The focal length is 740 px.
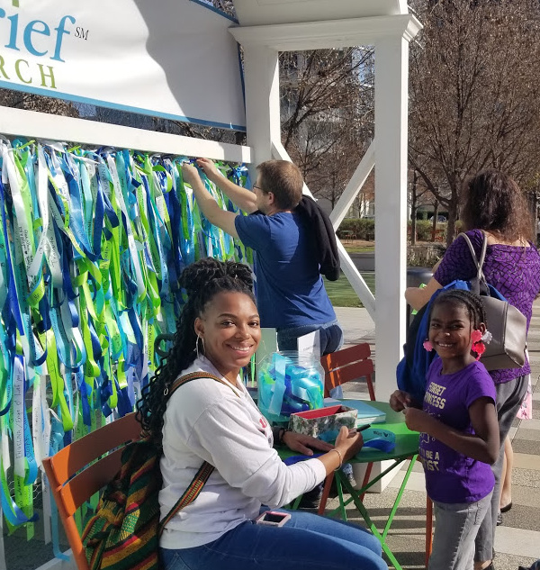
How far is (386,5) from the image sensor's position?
4.09 m

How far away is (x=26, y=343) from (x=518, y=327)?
78.3 inches

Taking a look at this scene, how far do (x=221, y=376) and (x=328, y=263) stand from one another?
178 cm

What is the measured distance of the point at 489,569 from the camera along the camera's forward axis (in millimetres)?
3268

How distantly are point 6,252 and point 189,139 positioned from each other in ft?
4.72

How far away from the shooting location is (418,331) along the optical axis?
3.23m

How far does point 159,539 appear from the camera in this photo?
2.14 m

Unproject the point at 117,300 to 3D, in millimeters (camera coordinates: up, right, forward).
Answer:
(-66, -655, 3164)

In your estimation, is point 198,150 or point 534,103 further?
point 534,103

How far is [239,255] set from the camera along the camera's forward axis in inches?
171

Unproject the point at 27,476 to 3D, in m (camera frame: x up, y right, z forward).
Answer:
(-0.70, -0.89, 2.70)

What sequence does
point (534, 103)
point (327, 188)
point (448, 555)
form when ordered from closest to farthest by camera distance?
point (448, 555)
point (534, 103)
point (327, 188)

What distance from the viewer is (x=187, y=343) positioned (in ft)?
7.77

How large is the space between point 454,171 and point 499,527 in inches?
318

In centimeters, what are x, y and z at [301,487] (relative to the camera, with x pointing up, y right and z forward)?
(-62, 10, 227)

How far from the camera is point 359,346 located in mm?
4039

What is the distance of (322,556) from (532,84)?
10496mm

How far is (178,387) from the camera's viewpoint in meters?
2.17

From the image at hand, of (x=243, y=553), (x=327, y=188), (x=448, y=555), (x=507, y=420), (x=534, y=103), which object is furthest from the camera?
(x=327, y=188)

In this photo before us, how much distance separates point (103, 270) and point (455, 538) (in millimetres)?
1720

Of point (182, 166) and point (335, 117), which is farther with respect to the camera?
point (335, 117)

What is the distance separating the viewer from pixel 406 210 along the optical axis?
452 cm

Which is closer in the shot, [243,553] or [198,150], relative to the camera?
[243,553]
